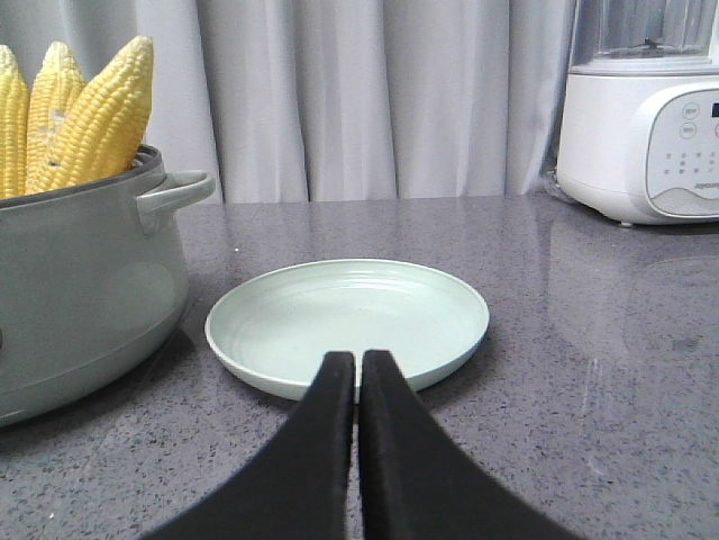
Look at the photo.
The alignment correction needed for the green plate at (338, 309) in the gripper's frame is 2 cm left and 13 cm down.
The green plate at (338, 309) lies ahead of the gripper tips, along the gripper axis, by 30 cm.
